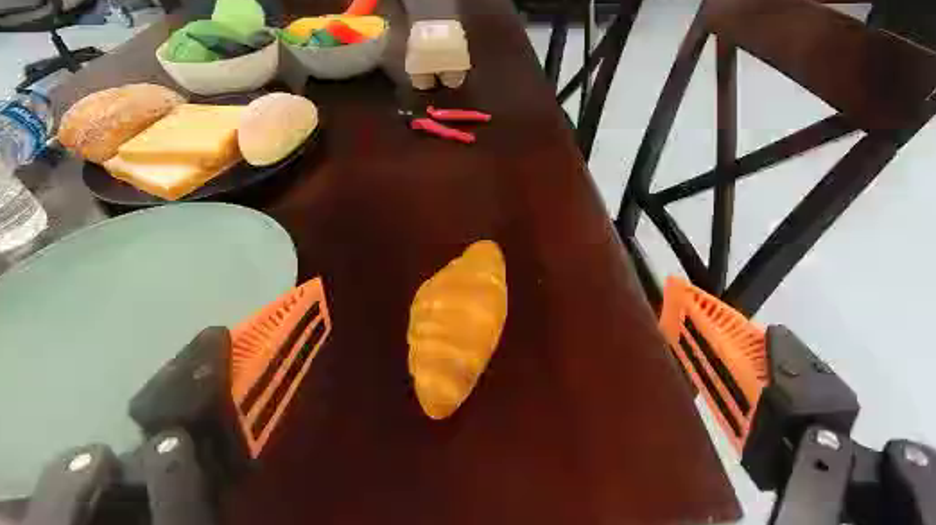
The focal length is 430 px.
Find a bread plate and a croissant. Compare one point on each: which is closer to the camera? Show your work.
Bread plate: pixel (241, 178), depth ~ 44.6 cm
Croissant: pixel (456, 332), depth ~ 27.3 cm
Comparison: 27.3 < 44.6
Closer to the camera: croissant
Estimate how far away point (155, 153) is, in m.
0.438
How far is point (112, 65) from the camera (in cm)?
66.5
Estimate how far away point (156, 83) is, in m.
0.621
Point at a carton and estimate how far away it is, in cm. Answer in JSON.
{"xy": [438, 49], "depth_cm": 59.8}
